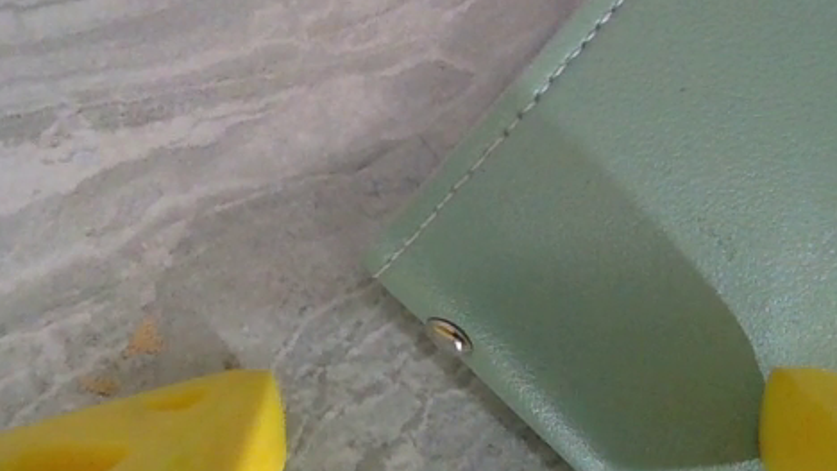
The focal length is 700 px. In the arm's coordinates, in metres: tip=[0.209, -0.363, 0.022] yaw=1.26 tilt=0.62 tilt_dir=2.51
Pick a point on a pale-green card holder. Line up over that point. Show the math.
Pale-green card holder: pixel (662, 224)
Where the gripper would land: (519, 405)
Gap right in the picture ~ 0.017 m
Gap up in the picture ~ 0.023 m
Picture right, in the arm's axes = (cos(yaw), sin(yaw)) = (cos(1.26), sin(1.26)) = (0.306, 0.952)
Picture up, in the arm's axes = (-sin(yaw), cos(yaw)) = (-0.952, 0.306)
Move = gap right * picture right + gap up * picture up = 0.017 * (0.306, 0.952) + 0.023 * (-0.952, 0.306) = (-0.017, 0.023) m
Target = tip + move = (0.209, -0.363) + (-0.017, 0.023) = (0.192, -0.340) m
Length of the move = sqrt((-0.017)**2 + 0.023**2) = 0.029 m
Lined up before moving (within 0.02 m)? 0.029 >= 0.02, so no
